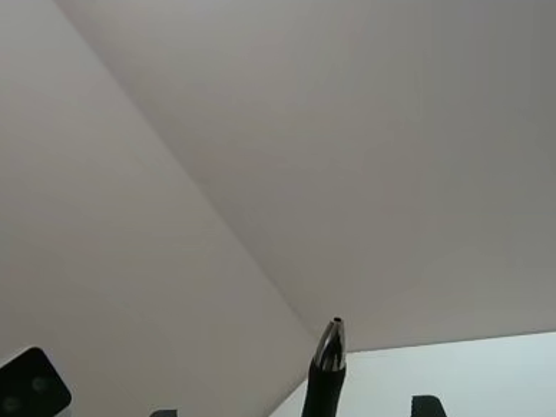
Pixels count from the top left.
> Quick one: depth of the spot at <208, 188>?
91.0 cm
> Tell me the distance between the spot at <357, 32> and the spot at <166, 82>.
35.1 cm
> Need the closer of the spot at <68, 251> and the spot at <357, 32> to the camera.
the spot at <357, 32>
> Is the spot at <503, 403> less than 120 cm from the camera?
yes
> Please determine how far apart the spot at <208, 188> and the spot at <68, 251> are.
24.4 cm
